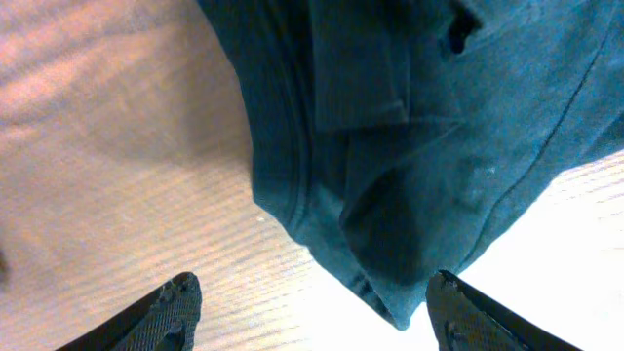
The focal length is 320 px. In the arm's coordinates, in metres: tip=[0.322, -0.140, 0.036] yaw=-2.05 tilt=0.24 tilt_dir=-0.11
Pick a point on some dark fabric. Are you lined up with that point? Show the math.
Dark fabric: at (427, 102)
Spot straight below the gripper: (321, 229)
Error right in the image ≈ 0.039 m
Error up in the image ≈ 0.054 m
Image right, in the arm's axes = (cos(yaw), sin(yaw)) = (cos(-2.05), sin(-2.05)) = (-0.461, -0.887)
Image up, in the arm's axes = (-sin(yaw), cos(yaw)) = (0.887, -0.461)
Move = error right * image right + error up * image up = 0.039 * (-0.461, -0.887) + 0.054 * (0.887, -0.461) = (0.030, -0.059) m
New position = tip + move = (0.322, -0.140) + (0.030, -0.059) = (0.352, -0.199) m
Length of the move = sqrt(0.030^2 + (-0.059)^2) = 0.066 m
Lined up (within 0.02 m)? 0.066 >= 0.02, so no
